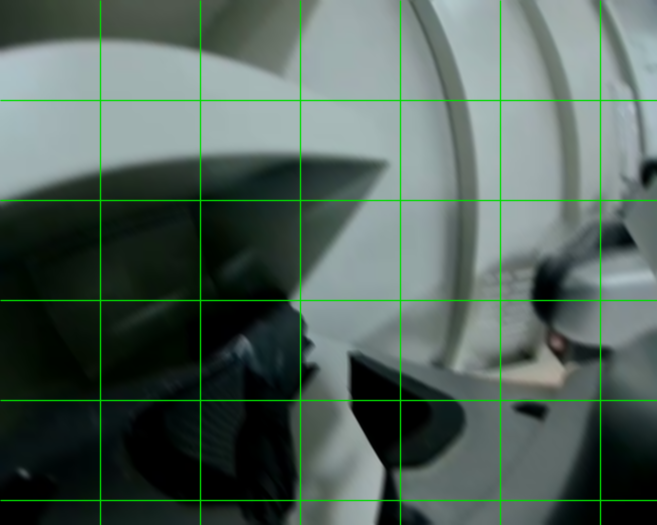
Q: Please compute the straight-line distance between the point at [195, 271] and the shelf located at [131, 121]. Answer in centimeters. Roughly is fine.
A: 39
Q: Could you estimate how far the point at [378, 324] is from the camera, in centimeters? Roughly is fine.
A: 21
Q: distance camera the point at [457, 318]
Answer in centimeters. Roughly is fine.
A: 15
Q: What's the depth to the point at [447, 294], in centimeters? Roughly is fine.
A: 16
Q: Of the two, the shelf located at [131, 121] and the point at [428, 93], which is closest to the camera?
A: shelf located at [131, 121]
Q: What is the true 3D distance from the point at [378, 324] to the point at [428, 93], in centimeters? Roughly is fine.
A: 20
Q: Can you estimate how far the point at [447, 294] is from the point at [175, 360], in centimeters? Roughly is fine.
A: 35
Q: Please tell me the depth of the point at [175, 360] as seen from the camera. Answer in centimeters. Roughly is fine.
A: 22
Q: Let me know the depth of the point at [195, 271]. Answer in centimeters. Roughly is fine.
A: 33
